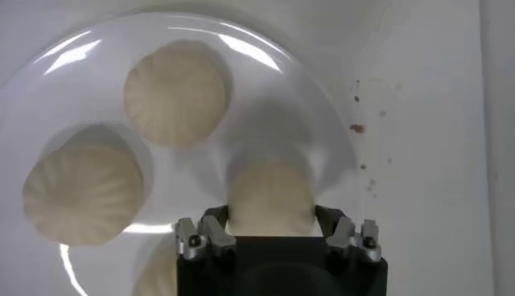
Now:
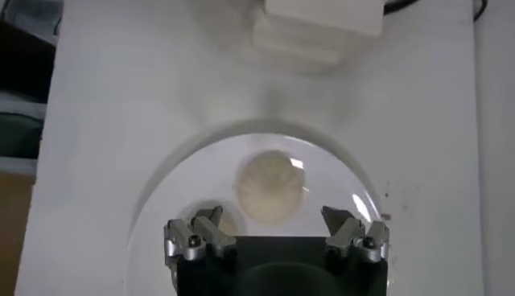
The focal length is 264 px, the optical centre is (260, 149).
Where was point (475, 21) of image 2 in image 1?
out of view
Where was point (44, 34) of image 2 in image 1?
out of view
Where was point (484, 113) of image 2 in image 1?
out of view
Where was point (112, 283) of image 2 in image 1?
out of view
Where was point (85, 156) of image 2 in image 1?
out of view
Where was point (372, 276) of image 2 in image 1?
on the gripper
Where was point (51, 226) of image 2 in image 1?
out of view
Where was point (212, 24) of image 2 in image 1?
out of view
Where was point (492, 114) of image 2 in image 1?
out of view
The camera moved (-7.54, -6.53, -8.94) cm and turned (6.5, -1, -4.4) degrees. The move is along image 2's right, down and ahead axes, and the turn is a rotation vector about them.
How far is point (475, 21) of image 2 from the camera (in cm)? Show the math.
Same point in image 1: out of view, so can't triangulate
Estimated depth ≈ 39.1 cm
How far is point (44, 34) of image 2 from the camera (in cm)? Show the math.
Same point in image 1: out of view, so can't triangulate
Estimated depth ≈ 82.5 cm
